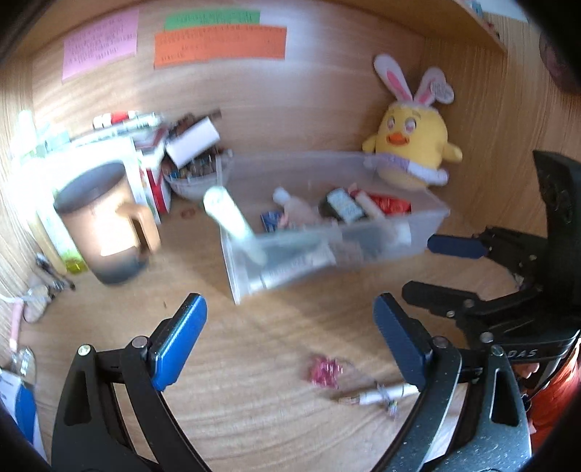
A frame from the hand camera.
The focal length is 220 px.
**Could you estimate how far the point at (x=419, y=271) is from the camera? Measure in cm. Answer in a sentence.**
Measured from the camera, the point at (x=419, y=271) is 24.6 centimeters away.

**Which lies at the greater depth: the point at (x=175, y=103) or the point at (x=339, y=255)? Answer in a sentence.**
In terms of distance to the camera, between the point at (x=175, y=103) and the point at (x=339, y=255) the larger belongs to the point at (x=175, y=103).

**Quick one: depth of the point at (x=401, y=208)? Measure in cm. Answer in a sentence.**
The point at (x=401, y=208) has a depth from the camera of 24.4 centimeters.

